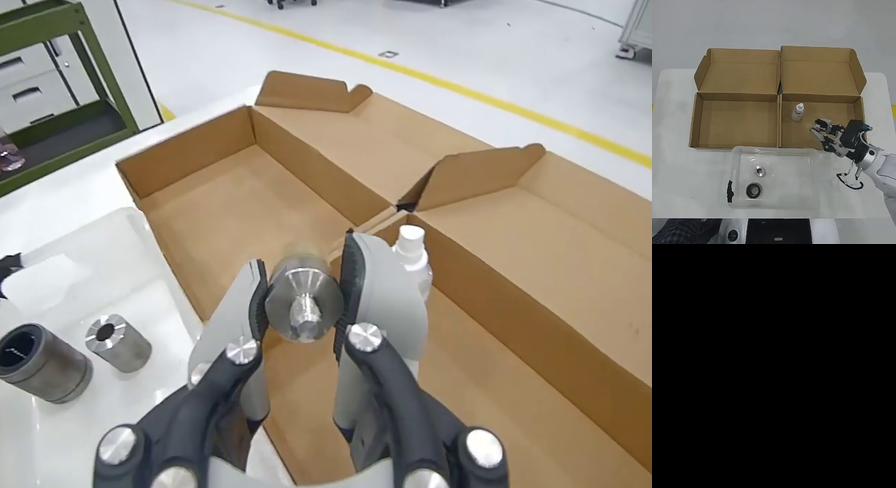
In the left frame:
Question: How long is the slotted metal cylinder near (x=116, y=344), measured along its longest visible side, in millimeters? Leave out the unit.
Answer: 61

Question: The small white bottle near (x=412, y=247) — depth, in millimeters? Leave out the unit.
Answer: 221

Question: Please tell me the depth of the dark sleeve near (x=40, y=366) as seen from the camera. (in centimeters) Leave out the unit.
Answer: 28.1

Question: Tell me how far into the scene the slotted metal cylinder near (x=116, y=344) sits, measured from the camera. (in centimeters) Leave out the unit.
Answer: 29.8

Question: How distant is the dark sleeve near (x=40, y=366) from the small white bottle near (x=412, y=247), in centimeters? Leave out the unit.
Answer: 31.7

